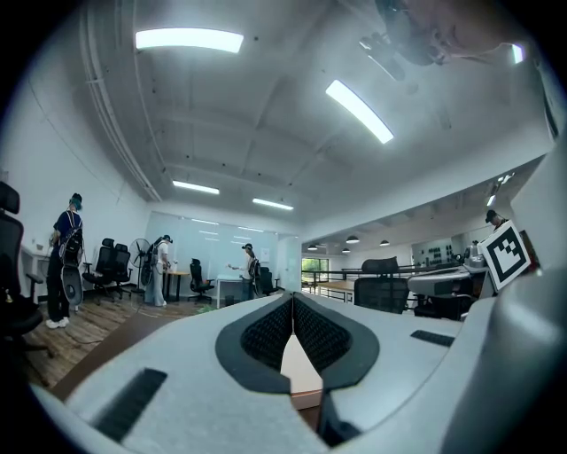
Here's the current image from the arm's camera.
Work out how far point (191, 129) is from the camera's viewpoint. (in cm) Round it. 220cm
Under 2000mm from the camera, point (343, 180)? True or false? false
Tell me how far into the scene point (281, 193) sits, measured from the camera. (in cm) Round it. 464cm
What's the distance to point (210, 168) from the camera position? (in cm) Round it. 325cm
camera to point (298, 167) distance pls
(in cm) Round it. 356cm
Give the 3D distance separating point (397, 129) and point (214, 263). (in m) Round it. 5.84m
